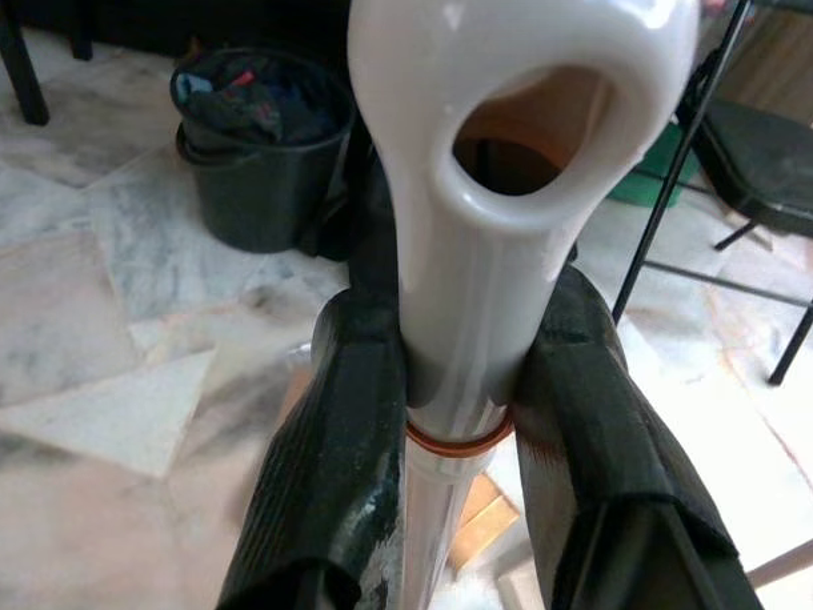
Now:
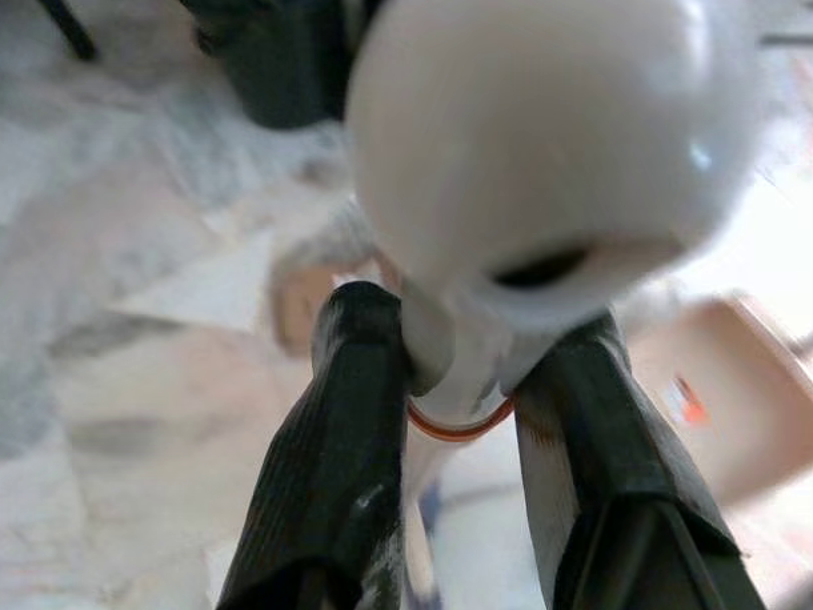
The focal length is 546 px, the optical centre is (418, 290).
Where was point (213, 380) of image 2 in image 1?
[95, 535]
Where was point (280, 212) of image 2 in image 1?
[222, 339]
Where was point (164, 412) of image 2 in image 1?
[12, 574]
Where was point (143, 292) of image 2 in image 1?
[29, 405]
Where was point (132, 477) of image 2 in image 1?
out of view
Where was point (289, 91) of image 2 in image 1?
[264, 217]
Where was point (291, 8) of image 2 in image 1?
[294, 145]
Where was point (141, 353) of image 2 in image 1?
[4, 487]
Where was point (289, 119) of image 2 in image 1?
[253, 241]
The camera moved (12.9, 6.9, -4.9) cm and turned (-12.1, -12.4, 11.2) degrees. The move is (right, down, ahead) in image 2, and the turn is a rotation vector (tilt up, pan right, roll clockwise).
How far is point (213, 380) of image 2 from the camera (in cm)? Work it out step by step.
Match in image 1: (95, 535)
Lens distortion: small
Corrected for the turn = (95, 535) rotated by (12.1, 12.4, -11.2) degrees = (288, 431)
Disparity in x = 288 − 213 = 75 px
Pixels from centre = 288 − 418 = -130 px
Depth = (focal length × move right − pixels from centre × move ahead) ÷ disparity = (546 × 12.9 − (-130) × (-4.9)) ÷ 75 = (7043.4 − 637) ÷ 75 = 6406.4 ÷ 75 = 85.4 cm
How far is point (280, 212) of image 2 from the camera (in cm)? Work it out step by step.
Match in image 1: (222, 339)
Lens distortion: small
Corrected for the turn = (222, 339) rotated by (12.1, 12.4, -11.2) degrees = (349, 248)
Disparity in x = 349 − 280 = 69 px
Pixels from centre = 349 − 418 = -69 px
Depth = (focal length × move right − pixels from centre × move ahead) ÷ disparity = (546 × 12.9 − (-69) × (-4.9)) ÷ 69 = (7043.4 − 338.1) ÷ 69 = 6705.3 ÷ 69 = 97.2 cm
